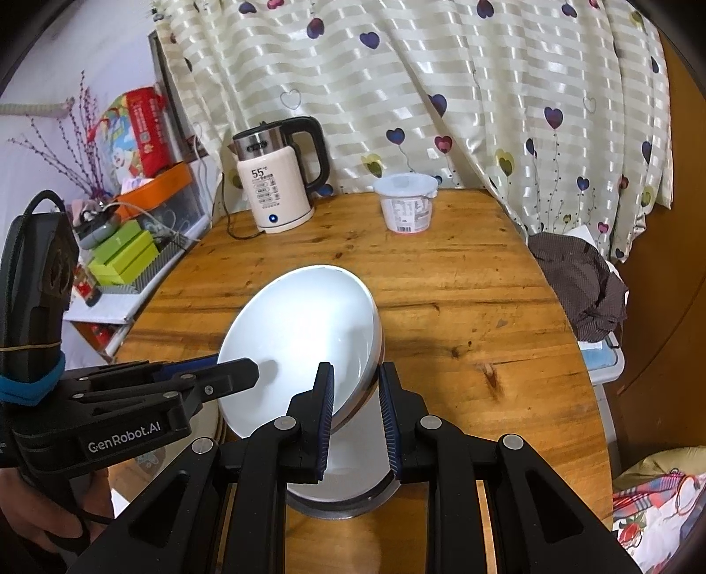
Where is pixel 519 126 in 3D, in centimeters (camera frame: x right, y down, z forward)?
(39.2, -40.6, 45.0)

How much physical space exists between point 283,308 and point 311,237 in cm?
37.8

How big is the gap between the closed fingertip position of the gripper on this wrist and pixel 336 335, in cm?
4.8

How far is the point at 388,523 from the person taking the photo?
0.570 feet

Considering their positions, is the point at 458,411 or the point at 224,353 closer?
the point at 224,353

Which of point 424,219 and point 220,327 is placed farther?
point 424,219

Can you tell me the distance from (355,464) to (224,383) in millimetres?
115

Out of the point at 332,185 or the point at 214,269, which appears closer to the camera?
the point at 214,269

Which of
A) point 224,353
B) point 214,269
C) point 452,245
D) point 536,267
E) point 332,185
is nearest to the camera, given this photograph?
point 224,353

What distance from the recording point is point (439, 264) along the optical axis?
0.406 meters

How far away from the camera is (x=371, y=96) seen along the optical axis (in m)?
0.529

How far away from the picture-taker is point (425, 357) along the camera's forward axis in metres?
0.294

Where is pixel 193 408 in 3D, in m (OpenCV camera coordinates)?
(-0.073, 0.050, 0.103)

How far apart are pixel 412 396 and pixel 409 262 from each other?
34.8 centimetres

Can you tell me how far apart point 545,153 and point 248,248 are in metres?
0.828

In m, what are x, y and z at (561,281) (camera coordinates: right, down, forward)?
(0.550, -0.050, 0.557)

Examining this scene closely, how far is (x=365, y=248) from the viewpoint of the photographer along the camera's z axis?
18.61 inches

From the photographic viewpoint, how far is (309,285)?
0.578 feet

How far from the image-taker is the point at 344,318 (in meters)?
0.168

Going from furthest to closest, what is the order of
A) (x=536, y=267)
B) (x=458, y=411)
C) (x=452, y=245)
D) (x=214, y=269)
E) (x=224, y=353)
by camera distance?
(x=214, y=269), (x=452, y=245), (x=536, y=267), (x=458, y=411), (x=224, y=353)

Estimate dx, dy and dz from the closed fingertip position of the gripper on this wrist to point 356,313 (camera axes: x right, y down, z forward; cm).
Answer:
(0.1, -2.9, 3.0)

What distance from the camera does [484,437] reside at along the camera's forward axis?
213mm

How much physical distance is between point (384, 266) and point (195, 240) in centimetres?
62.0

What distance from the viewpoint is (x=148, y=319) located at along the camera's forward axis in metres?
0.441

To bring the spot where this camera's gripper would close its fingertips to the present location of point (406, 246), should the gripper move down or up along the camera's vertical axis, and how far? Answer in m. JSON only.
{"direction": "up", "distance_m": 0.130}

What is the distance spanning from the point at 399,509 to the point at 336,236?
1.519 feet

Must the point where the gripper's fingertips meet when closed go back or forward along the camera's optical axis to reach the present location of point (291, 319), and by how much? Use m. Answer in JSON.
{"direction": "forward", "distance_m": 0.055}
